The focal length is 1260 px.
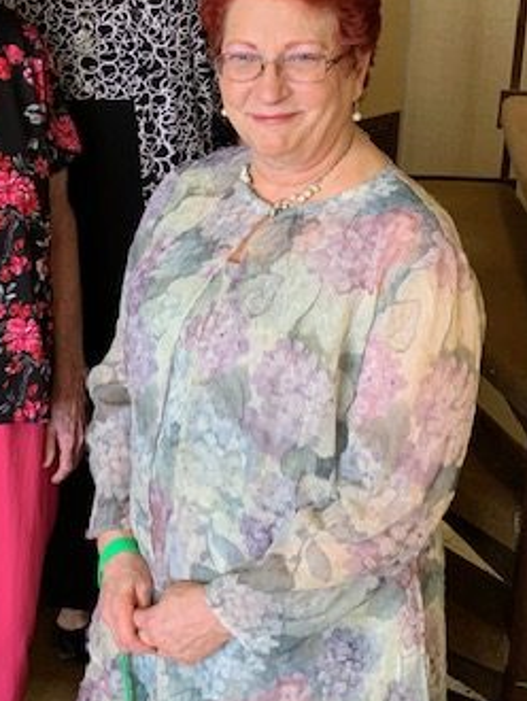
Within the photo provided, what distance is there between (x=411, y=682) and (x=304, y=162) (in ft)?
2.01

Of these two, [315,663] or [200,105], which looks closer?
[315,663]

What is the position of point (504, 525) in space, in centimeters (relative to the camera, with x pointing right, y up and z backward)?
(41, -29, -219)

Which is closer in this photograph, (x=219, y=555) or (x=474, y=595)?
(x=219, y=555)

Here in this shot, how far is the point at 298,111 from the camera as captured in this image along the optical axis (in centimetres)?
138

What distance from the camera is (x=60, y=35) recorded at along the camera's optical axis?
1.81 m

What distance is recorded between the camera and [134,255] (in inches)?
62.4

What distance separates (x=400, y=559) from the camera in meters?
1.43

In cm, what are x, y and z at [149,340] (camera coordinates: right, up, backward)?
(-14, 1, -150)

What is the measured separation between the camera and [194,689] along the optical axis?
1.53 metres

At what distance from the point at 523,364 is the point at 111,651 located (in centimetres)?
79

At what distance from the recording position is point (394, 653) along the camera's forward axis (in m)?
1.49

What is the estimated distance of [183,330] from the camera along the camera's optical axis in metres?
1.46

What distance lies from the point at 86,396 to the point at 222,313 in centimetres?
53

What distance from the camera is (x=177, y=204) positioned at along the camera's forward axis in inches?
61.4

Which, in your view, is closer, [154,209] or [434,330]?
[434,330]

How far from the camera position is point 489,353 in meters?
2.01

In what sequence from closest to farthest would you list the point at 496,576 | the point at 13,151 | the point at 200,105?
the point at 13,151 < the point at 200,105 < the point at 496,576

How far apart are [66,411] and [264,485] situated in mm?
497

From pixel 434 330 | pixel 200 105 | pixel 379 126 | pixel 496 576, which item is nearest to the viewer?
pixel 434 330

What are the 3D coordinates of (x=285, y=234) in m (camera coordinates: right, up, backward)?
(0.03, 0.13, -1.43)

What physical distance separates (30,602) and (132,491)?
37cm

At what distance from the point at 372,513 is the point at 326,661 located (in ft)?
0.72
